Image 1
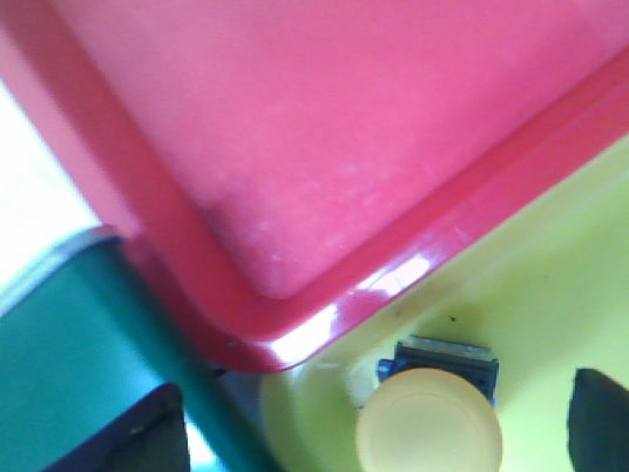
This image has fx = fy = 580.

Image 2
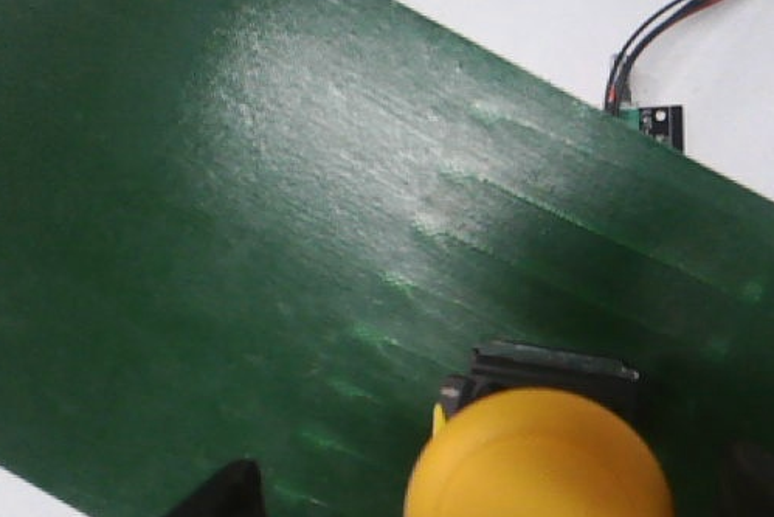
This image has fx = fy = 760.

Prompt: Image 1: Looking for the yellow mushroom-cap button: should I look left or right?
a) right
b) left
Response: a) right

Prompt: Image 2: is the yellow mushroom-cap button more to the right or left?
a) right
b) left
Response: a) right

